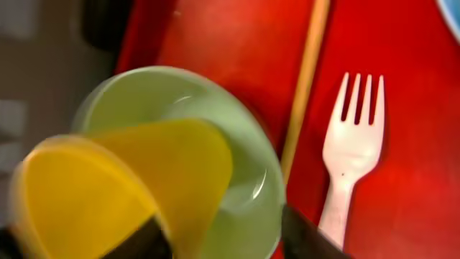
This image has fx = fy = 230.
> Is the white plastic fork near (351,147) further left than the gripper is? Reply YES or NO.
NO
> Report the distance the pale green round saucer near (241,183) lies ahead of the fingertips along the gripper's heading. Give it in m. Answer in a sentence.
Counting only the direction the gripper points, the pale green round saucer near (241,183) is ahead of the jaw tips by 0.044 m.
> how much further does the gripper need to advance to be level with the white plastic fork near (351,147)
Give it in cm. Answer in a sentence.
Projected onto the approach axis, the distance from the fingertips to the white plastic fork near (351,147) comes to 3.2 cm.
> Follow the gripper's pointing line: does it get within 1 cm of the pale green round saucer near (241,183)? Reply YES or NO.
NO
